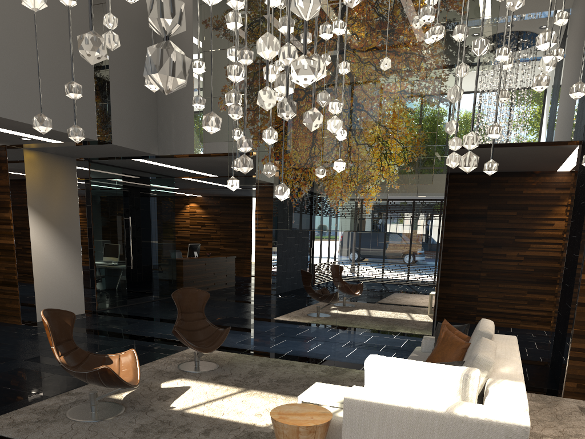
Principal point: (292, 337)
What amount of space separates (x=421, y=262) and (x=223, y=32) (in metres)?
3.97

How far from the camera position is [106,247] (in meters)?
9.70

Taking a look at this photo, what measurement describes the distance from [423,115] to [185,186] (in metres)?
9.49

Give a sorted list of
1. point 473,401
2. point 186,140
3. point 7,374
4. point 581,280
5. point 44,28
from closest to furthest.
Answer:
point 473,401 → point 581,280 → point 7,374 → point 44,28 → point 186,140

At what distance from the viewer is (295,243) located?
749cm

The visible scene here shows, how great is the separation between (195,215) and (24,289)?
1066 centimetres

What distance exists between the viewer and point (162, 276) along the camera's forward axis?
11.4 m

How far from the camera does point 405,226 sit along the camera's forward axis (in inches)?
269

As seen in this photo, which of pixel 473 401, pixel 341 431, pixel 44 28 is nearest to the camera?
pixel 473 401

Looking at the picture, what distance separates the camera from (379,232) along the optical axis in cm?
698

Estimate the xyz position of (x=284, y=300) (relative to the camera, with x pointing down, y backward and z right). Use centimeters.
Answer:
(-59, -773, -12)

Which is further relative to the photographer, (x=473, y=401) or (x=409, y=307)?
(x=409, y=307)

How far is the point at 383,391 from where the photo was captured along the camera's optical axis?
3.05m

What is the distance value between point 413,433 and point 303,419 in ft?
2.14

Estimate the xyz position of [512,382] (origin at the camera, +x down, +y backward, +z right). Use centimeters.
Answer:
(30, -332, 148)

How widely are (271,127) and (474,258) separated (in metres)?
8.62

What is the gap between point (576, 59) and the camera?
575 cm

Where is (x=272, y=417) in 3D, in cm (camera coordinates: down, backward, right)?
(49, -302, -12)

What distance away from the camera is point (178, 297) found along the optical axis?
5.94 m

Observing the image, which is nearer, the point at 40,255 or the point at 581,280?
the point at 581,280

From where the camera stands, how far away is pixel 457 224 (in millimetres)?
9280

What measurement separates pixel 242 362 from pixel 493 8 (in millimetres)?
5283

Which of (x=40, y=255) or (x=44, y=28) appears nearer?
(x=44, y=28)
